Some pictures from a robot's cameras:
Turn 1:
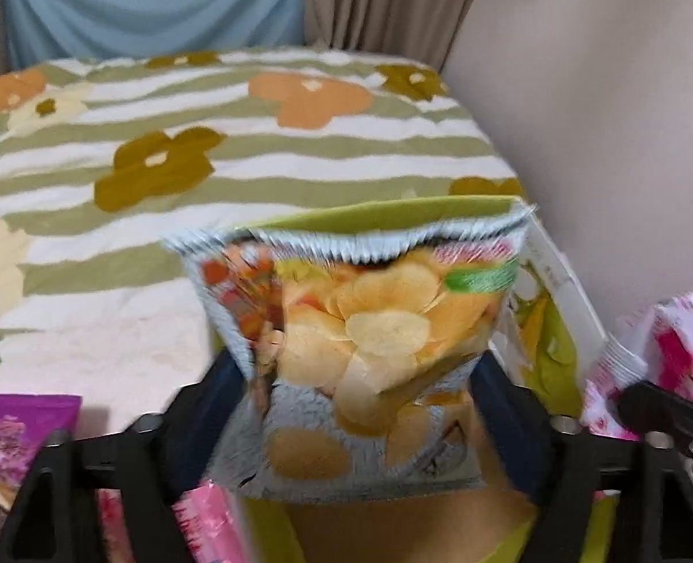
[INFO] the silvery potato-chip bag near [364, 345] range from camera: 9 cm
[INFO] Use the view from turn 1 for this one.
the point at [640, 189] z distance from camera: 55 cm
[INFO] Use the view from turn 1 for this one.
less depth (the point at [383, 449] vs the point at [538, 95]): The point at [383, 449]
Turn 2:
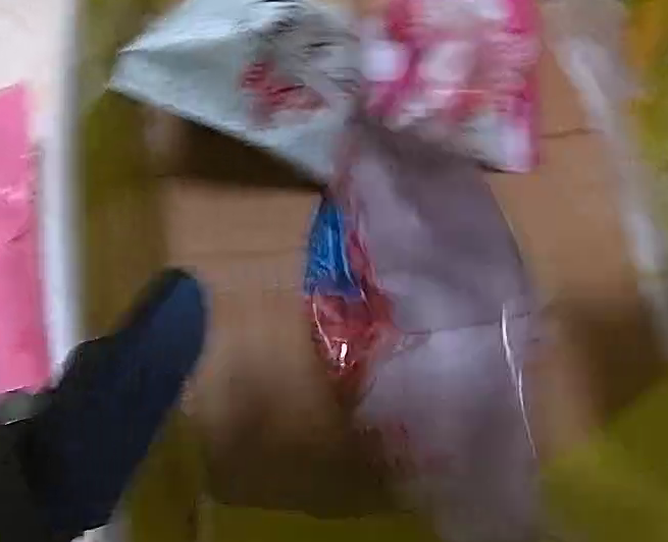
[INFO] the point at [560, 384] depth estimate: 27 cm
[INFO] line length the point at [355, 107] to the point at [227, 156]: 6 cm
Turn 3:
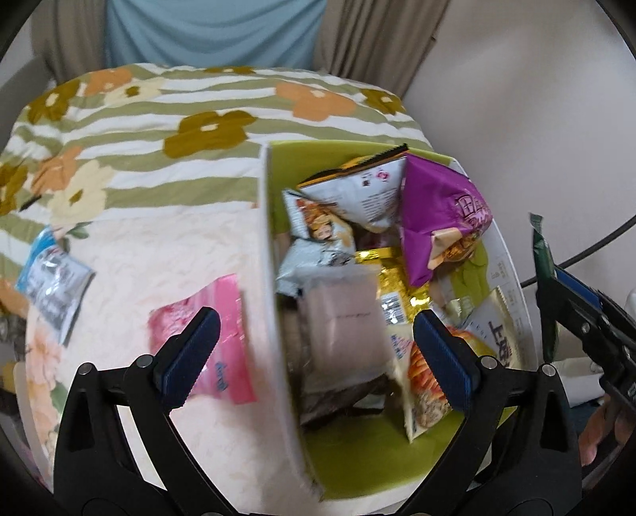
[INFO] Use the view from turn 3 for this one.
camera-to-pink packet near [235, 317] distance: 21 cm
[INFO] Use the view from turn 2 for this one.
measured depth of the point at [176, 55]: 18 cm
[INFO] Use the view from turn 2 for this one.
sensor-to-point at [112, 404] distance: 9 cm
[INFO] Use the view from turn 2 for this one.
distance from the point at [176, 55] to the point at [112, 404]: 13 cm
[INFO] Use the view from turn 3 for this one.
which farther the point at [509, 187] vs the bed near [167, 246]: The point at [509, 187]
